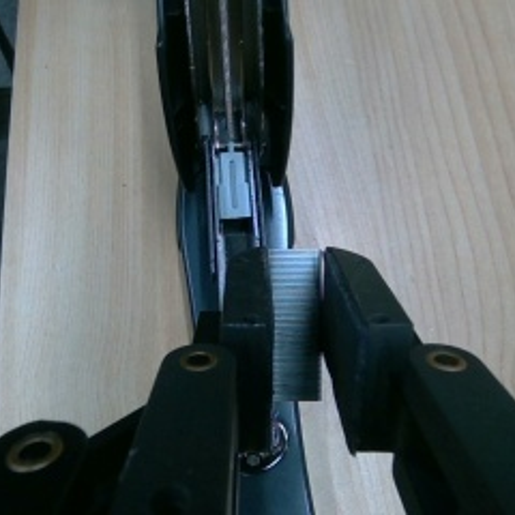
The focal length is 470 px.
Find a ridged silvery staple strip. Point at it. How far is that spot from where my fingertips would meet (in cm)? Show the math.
Where the fingertips would meet: pixel (293, 284), depth ≈ 11.2 cm
Ridged silvery staple strip: pixel (292, 262), depth ≈ 10.9 cm
Forward = object depth - fingertip depth = 10.9 - 11.2 = -0.3 cm
Right of the fingertips ≈ 0.0 cm
Down from the fingertips ≈ -0.5 cm
Distance = √(forward² + right² + down²) = √((-0.3)² + 0.0² + (-0.5)²) = 0.6 cm
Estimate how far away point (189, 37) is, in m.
0.17
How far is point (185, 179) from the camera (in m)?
0.19
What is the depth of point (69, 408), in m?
0.20
